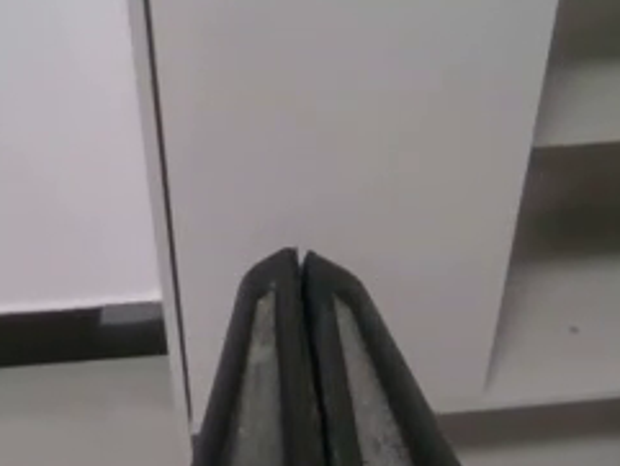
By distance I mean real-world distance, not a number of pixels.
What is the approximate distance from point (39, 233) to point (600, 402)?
1.703ft

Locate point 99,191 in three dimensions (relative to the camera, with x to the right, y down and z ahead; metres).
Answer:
(-0.187, -0.036, 0.727)

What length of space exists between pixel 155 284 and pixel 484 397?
32.6 centimetres

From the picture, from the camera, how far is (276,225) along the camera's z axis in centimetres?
50.5

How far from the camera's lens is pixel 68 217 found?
0.735 meters

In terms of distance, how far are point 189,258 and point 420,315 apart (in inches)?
6.36

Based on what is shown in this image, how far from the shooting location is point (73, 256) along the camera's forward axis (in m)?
0.755

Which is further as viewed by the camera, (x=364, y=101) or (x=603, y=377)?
(x=603, y=377)

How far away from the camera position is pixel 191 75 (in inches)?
17.49

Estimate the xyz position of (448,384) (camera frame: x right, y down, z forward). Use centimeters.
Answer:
(9.6, 10.8, 60.2)

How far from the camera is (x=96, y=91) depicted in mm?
683

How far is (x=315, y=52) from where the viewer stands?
0.451 meters

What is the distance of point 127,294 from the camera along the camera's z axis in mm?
784

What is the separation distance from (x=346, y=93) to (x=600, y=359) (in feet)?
1.113

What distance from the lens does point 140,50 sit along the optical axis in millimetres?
429

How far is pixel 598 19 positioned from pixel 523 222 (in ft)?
0.597

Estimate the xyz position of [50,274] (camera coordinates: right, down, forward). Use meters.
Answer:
(-0.244, 0.037, 0.760)

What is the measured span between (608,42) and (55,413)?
1.875 feet

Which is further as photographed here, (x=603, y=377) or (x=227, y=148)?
(x=603, y=377)

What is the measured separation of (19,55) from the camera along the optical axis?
0.657 meters
